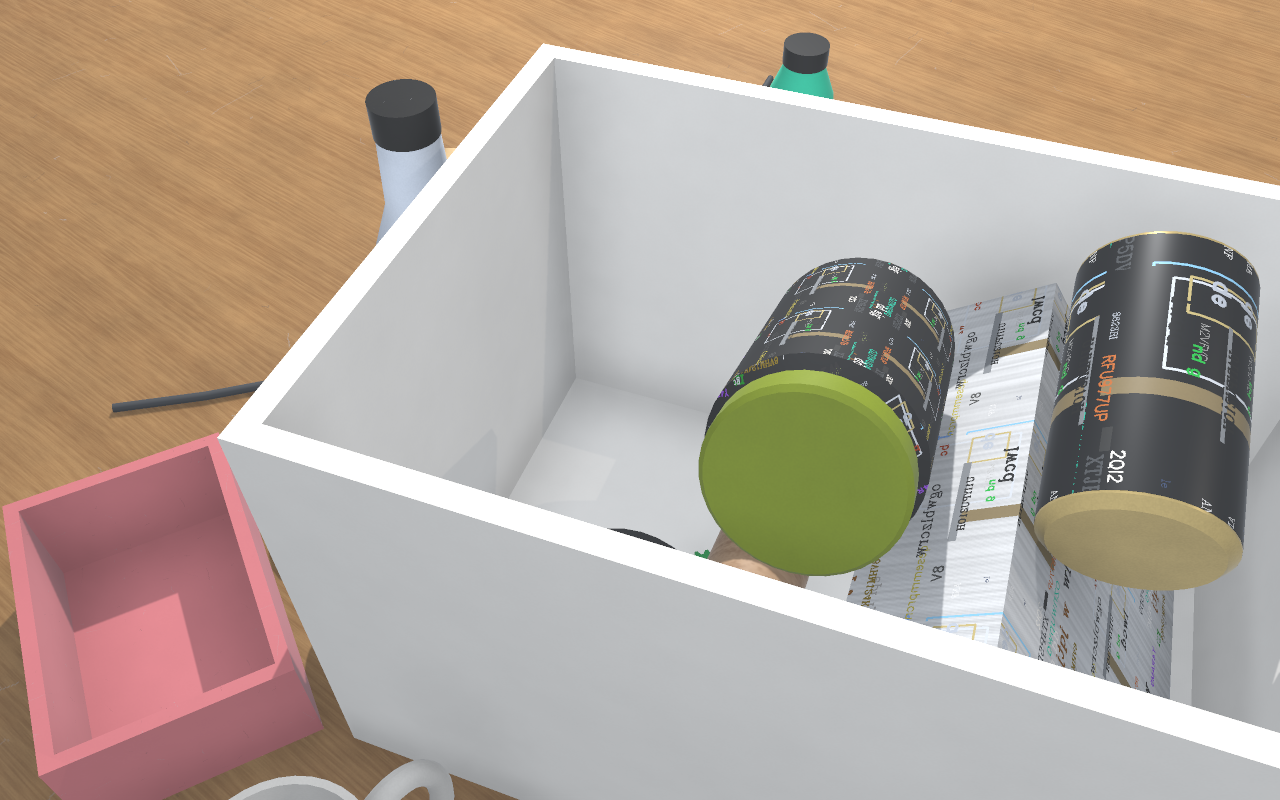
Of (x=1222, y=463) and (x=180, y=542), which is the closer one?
(x=1222, y=463)

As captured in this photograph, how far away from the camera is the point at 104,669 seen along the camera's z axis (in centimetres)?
52.9

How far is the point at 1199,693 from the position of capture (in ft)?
1.67

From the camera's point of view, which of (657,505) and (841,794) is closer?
(841,794)

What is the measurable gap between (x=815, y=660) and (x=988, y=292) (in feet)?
0.85

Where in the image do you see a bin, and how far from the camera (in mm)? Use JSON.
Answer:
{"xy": [152, 629], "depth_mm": 544}

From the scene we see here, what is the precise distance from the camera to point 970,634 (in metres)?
0.36

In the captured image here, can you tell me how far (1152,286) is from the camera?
39.0cm

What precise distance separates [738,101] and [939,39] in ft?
1.75

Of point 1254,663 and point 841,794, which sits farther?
point 1254,663

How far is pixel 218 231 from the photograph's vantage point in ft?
2.50

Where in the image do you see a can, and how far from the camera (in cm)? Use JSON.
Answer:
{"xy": [1153, 414], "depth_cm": 36.1}

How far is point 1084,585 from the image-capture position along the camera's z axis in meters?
0.42

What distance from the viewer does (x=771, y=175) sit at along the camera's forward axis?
50.3 centimetres

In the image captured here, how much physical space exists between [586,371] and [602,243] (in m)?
0.10

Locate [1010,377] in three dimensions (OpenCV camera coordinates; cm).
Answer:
(15.2, -0.9, 43.9)

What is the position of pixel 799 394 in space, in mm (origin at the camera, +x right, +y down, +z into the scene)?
(49, -2, 333)

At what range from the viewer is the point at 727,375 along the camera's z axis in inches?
24.06

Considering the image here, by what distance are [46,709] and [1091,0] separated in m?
0.98
